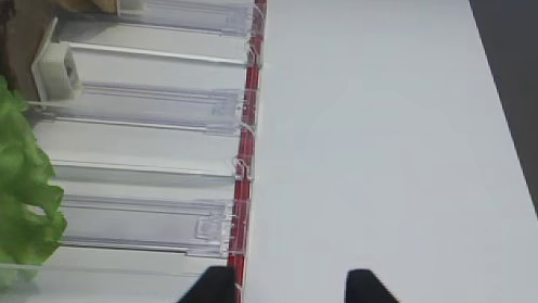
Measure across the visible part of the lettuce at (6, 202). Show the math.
Actual size ~ 11.3 cm
Opposite edges: (6, 85), (6, 288)
Size in the image = 288 - 85 = 203 px
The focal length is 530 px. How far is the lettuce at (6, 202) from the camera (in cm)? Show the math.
Depth = focal length * actual size / size in the image = 530 * 11.3 / 203 = 29.5 cm
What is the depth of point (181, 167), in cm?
36.8
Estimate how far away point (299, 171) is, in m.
0.382
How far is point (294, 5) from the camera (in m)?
0.498
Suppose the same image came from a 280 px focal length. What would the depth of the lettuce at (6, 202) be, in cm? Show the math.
Depth = focal length * actual size / size in the image = 280 * 11.3 / 203 = 15.6 cm
